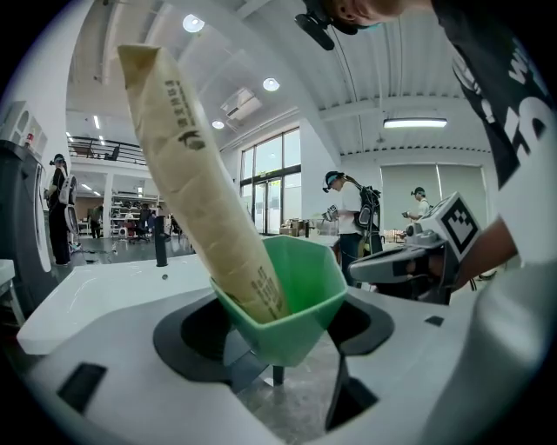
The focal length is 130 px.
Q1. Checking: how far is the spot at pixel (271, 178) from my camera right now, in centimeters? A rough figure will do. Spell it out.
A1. five hundred thirty-four centimetres

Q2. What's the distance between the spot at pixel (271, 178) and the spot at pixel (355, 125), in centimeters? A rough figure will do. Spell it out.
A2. three hundred seventy-six centimetres

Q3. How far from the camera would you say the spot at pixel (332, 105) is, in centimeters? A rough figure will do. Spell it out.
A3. one hundred sixty-seven centimetres

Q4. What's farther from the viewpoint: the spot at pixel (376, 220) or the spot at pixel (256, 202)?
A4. the spot at pixel (256, 202)

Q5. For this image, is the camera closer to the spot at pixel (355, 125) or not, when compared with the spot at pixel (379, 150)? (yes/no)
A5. yes

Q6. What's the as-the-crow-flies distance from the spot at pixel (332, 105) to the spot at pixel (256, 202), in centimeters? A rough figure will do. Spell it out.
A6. four hundred seventy-six centimetres

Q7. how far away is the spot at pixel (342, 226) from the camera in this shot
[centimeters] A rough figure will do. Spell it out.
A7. one hundred twenty centimetres

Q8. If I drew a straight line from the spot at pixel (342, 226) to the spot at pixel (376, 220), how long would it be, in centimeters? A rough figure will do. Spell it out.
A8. thirty-two centimetres

